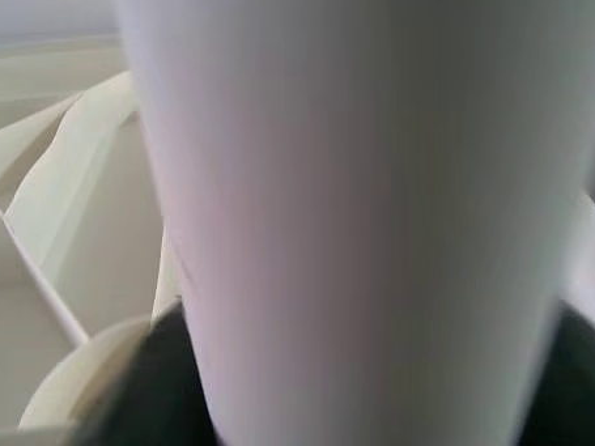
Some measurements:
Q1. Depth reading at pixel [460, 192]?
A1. Depth: 0.049 m.

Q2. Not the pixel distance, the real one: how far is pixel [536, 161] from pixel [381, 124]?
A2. I get 0.017 m.

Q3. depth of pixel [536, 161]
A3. It's roughly 0.051 m from the lens.

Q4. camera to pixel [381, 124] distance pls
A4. It's roughly 0.046 m from the lens.

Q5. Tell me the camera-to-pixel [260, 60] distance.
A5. It's 0.045 m away.

